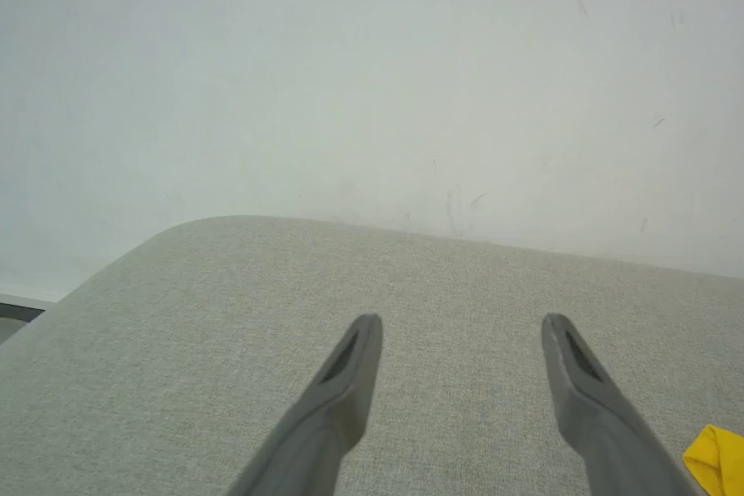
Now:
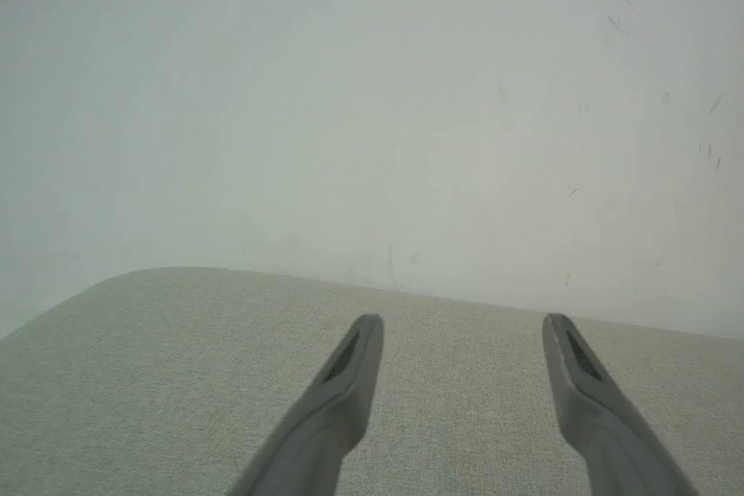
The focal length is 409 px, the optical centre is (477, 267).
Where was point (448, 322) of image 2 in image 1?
[525, 272]
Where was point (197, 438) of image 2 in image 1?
[276, 401]
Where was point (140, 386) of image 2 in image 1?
[212, 343]
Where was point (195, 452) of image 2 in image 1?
[276, 416]
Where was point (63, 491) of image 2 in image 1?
[144, 459]
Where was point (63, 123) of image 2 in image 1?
[108, 67]
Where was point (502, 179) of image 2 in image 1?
[575, 111]
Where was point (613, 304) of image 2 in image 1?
[693, 252]
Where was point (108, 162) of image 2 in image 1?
[157, 107]
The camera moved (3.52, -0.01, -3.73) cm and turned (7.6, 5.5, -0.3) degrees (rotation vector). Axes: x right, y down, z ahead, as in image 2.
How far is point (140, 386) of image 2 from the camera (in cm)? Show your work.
Same point in image 1: (212, 343)
Lens distortion: too large to triangulate
Estimated depth ≈ 27.0 cm
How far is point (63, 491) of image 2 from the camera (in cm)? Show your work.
Same point in image 1: (144, 459)
Lens distortion: too large to triangulate
Estimated depth ≈ 19.7 cm
